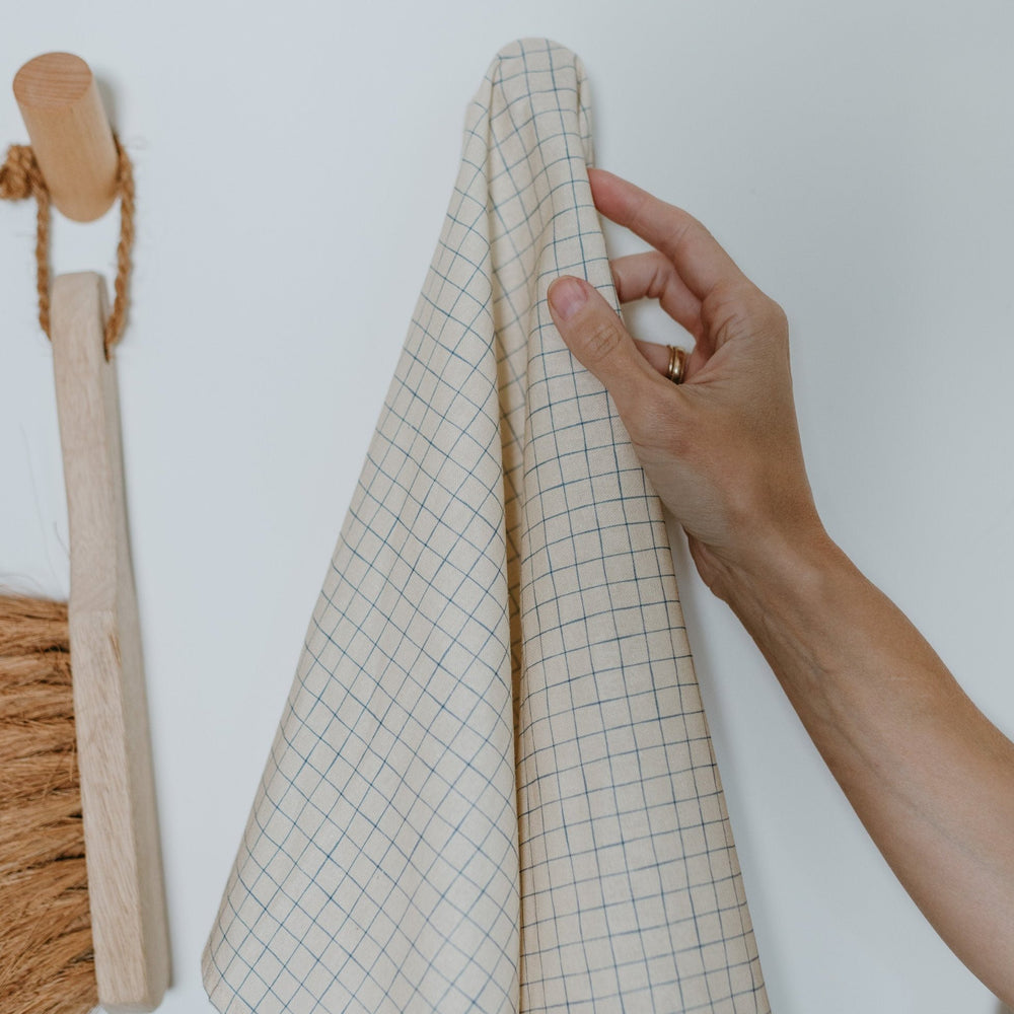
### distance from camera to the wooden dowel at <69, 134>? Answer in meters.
0.503 m

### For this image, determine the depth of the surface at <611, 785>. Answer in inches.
18.0 in

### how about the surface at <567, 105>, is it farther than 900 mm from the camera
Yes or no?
no

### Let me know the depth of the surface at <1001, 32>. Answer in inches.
21.1 in

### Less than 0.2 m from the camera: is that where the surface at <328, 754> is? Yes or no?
no

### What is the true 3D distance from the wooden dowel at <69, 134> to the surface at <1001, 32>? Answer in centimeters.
35.9 cm

